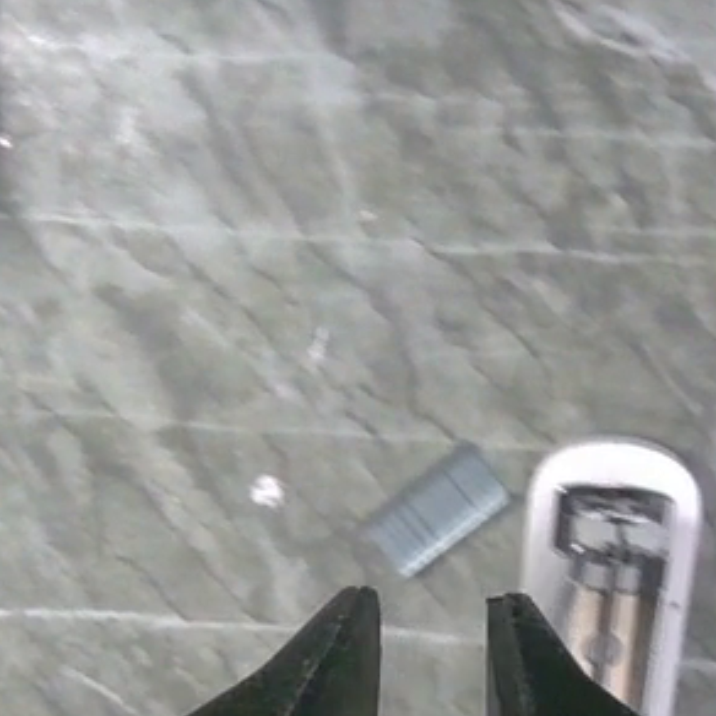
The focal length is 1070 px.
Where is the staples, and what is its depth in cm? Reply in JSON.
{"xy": [437, 511], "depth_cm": 19.7}
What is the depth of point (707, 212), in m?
0.18
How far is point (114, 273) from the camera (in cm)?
18.8
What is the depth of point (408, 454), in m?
0.19
